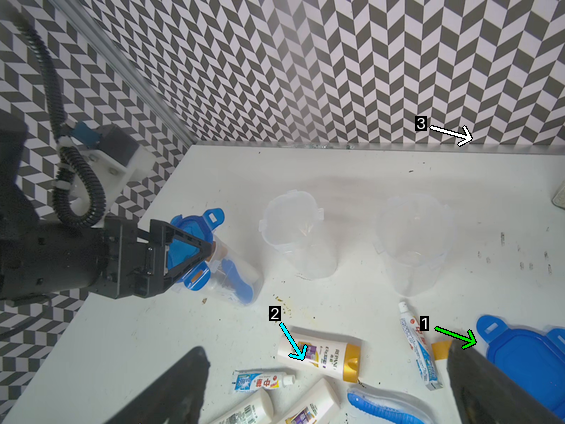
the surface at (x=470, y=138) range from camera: 395 millimeters
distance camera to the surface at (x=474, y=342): 267 millimeters
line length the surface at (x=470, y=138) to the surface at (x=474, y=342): 324 millimeters
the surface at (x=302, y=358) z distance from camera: 318 millimeters
